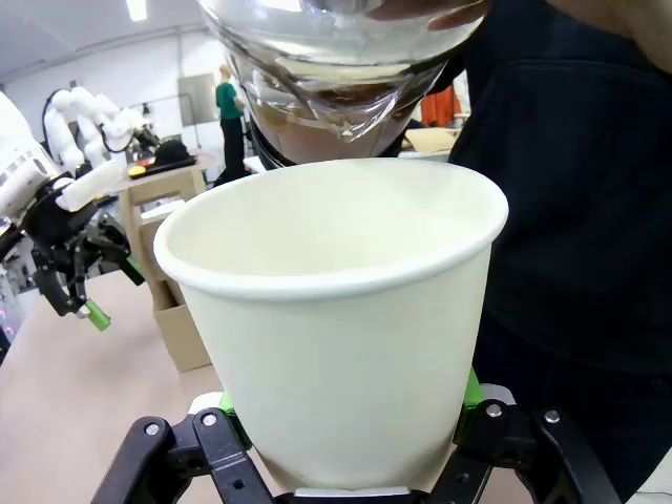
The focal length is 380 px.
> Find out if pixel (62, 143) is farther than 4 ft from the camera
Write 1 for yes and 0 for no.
1
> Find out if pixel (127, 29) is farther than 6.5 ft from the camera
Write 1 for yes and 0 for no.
1
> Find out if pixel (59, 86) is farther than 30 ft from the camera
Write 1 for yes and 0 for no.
0
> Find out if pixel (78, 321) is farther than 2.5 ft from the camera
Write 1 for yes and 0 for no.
0
